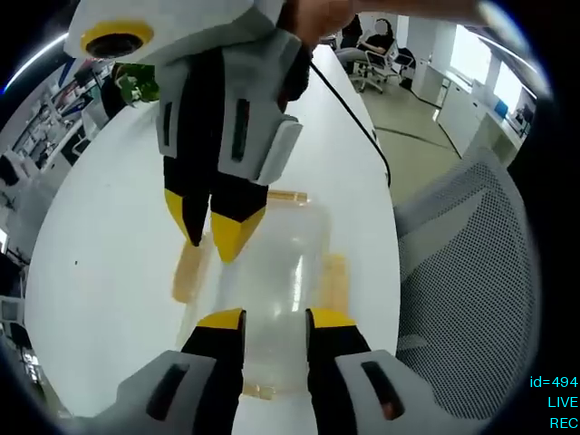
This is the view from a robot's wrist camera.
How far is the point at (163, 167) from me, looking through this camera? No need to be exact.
Judging by eye, the point at (163, 167) is 0.33 m from the camera.
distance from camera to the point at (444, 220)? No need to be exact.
The scene depth at the point at (444, 220) is 0.19 m.
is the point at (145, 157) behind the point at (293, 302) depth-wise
Yes
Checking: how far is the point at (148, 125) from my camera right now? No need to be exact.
Looking through the camera, the point at (148, 125) is about 0.45 m away.
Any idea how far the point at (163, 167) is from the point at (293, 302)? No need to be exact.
distance from the point at (163, 167) to the point at (293, 302) is roughly 0.36 m
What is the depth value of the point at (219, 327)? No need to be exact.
The estimated depth of the point at (219, 327) from the camera is 0.08 m.
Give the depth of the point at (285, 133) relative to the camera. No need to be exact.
The z-distance from the camera to the point at (285, 133) is 0.07 m.
